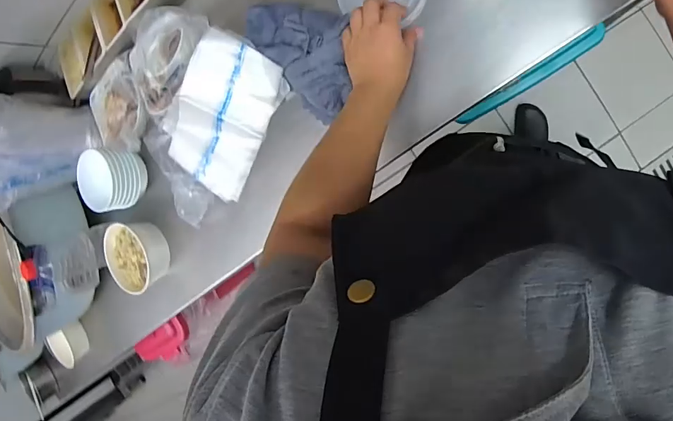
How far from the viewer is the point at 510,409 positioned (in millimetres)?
157

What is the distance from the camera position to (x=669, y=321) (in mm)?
157

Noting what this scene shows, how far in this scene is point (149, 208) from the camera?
0.82m

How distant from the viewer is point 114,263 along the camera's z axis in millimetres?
801

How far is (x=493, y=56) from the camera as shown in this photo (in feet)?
1.89

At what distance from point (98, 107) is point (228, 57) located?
349 mm

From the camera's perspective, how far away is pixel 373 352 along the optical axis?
0.20 meters

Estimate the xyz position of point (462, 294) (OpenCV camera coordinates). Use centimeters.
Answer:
(6.2, 4.3, 21.1)

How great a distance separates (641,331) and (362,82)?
0.43 m

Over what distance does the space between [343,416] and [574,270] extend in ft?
0.45

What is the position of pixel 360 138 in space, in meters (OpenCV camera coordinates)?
(0.025, -0.079, 0.472)

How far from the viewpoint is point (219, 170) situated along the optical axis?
73.8 centimetres

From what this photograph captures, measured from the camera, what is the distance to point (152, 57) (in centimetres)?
65.4

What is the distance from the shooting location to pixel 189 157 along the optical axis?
0.75m

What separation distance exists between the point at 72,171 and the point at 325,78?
1.765 feet

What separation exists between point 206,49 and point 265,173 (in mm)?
226

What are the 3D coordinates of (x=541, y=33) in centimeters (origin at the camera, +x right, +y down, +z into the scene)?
(28.9, -25.6, 54.1)
